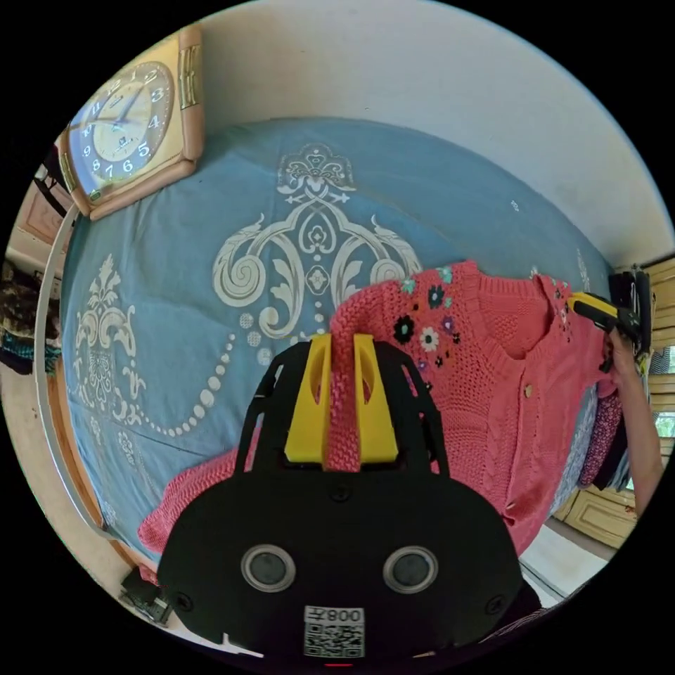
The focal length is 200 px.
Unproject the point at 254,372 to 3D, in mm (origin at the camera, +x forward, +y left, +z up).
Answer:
(203, 96, -32)

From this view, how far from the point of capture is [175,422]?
19.0cm

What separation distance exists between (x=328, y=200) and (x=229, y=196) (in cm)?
14.3

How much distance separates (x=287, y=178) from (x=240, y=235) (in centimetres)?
11.0

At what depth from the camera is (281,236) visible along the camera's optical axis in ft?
0.688

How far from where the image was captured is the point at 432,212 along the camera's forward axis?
22.8 cm

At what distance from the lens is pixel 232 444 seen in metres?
0.196

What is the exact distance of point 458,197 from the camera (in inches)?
9.20

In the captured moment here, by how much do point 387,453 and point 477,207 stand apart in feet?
1.268

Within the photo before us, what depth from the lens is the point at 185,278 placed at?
0.197 metres

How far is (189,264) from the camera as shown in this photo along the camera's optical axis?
198 millimetres

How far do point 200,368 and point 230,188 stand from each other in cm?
25.4

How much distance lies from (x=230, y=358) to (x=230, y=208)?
0.201m

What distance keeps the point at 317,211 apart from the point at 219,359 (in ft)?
0.703

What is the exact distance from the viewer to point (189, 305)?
7.79 inches

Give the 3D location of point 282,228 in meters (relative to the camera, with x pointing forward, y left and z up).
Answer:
(0.210, 0.072, 0.141)

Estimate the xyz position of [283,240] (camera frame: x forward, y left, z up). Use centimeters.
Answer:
(21.0, 6.9, 12.2)

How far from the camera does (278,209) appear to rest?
21.0cm
